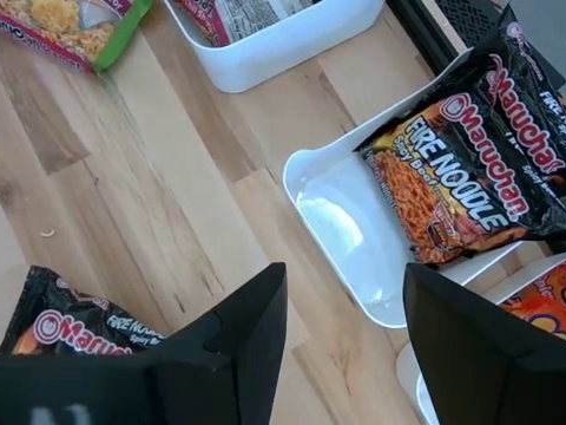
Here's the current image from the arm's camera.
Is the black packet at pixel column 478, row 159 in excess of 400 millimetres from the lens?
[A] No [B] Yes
[A] No

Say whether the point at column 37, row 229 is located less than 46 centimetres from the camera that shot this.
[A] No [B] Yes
[B] Yes

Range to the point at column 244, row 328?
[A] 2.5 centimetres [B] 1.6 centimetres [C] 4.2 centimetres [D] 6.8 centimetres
[D] 6.8 centimetres

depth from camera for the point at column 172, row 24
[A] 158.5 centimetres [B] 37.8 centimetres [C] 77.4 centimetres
[B] 37.8 centimetres

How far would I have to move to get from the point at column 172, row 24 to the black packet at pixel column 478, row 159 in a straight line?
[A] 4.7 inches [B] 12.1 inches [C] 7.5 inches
[B] 12.1 inches

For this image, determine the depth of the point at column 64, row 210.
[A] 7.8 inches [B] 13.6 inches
[B] 13.6 inches

